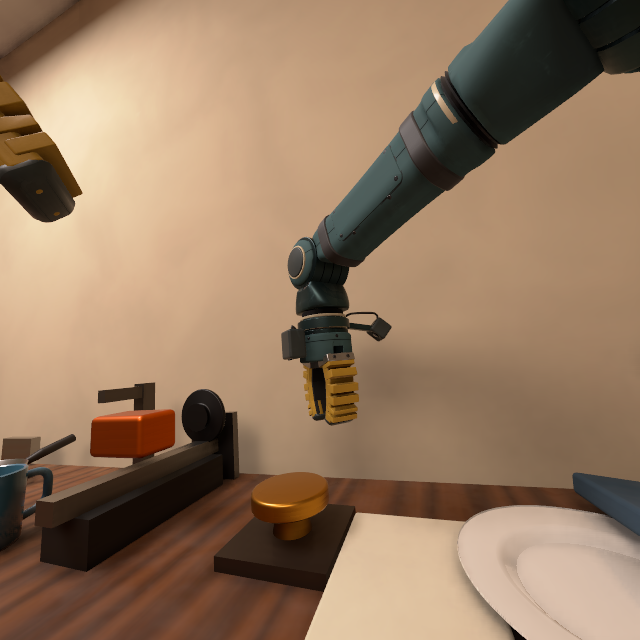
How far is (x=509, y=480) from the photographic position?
459 millimetres

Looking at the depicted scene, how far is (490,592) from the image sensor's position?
197 millimetres

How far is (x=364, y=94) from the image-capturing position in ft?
2.104

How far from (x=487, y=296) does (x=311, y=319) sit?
356 millimetres

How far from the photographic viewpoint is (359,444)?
0.546 m

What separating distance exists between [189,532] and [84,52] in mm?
1663

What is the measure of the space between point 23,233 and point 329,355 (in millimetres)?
1396

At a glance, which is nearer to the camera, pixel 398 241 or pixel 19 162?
pixel 19 162

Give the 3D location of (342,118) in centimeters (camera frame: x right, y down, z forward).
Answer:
(5.3, -47.4, 65.3)

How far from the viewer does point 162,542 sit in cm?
33.6

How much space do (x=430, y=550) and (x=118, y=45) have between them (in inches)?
64.53

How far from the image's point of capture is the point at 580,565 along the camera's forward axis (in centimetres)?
23.6

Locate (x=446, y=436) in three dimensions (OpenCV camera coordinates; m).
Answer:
(0.227, 0.209, 0.498)

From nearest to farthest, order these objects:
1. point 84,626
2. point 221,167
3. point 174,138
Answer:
point 84,626, point 221,167, point 174,138

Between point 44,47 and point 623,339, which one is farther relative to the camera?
point 44,47

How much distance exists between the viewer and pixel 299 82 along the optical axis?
70.8 cm

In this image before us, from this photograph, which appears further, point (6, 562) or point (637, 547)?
point (6, 562)

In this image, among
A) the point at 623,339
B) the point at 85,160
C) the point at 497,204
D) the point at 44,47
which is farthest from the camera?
the point at 44,47

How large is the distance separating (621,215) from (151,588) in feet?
2.637

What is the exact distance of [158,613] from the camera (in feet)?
0.769

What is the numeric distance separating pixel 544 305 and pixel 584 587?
392 mm

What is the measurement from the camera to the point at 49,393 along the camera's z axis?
0.880 m

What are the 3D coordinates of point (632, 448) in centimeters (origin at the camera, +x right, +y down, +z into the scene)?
(46.7, 19.2, 41.5)
